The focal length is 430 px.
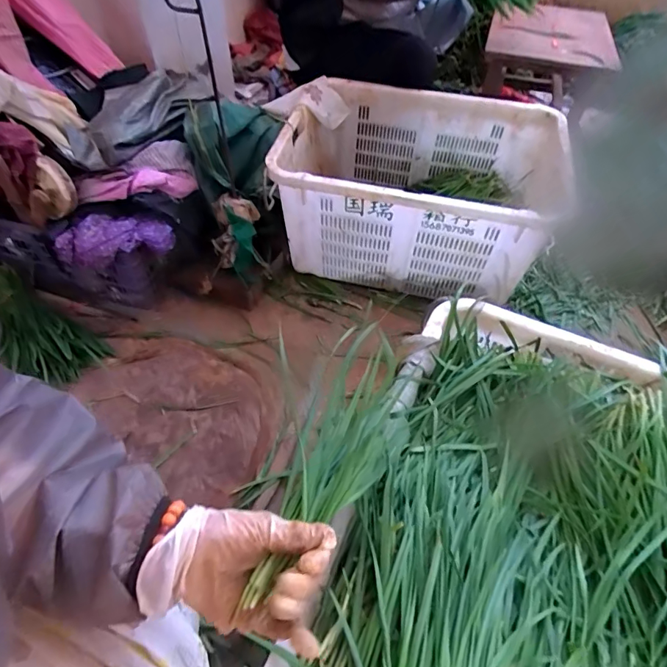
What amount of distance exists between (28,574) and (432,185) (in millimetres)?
1313

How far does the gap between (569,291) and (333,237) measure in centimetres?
67.2

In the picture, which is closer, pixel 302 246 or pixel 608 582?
pixel 608 582

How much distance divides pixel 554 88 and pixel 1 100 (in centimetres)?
176.3

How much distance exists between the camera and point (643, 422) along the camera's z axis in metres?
0.549

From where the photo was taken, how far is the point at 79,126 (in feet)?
2.982

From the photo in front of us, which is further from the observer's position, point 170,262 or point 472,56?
point 472,56

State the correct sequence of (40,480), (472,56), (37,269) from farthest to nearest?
(472,56)
(37,269)
(40,480)

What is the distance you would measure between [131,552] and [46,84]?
38.94 inches

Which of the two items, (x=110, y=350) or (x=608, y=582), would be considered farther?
(x=110, y=350)

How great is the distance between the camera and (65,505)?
0.279m

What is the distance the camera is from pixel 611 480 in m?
0.535

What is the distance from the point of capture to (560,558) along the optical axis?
0.499m

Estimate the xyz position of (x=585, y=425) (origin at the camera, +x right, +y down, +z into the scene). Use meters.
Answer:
(0.335, 0.123, 0.572)

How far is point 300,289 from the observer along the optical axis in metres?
1.192

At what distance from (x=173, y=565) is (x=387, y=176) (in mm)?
1280

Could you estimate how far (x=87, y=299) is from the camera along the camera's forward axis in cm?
109.1

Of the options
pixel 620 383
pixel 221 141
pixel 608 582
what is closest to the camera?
pixel 608 582

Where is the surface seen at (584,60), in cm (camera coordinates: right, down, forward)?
(76.4, -83.1, 130.8)

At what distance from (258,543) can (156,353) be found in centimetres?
80.5

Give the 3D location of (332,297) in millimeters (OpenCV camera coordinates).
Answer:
(-3, -100, 1182)

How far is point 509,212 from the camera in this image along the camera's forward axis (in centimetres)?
88.1

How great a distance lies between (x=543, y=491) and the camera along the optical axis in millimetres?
561
